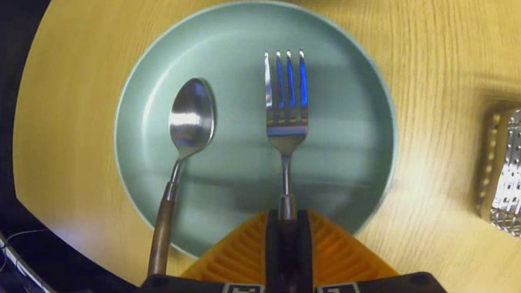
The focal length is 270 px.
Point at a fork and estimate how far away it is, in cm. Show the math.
Position in the image: (287, 108)
Edge pixels: (267, 136), (307, 134)
Size in pixels = sqrt((307 - 267)^2 + (136 - 134)^2) = 40 px
Real size ≈ 2.5 cm
Depth = focal length * real size / size in pixels = 270 * 2.5 / 40 = 16.9 cm
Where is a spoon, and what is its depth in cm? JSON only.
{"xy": [193, 114], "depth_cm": 18.5}
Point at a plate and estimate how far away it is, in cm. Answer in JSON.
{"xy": [211, 47], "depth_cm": 19.1}
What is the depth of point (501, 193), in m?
0.125
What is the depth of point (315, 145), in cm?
17.4
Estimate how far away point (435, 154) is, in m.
0.163
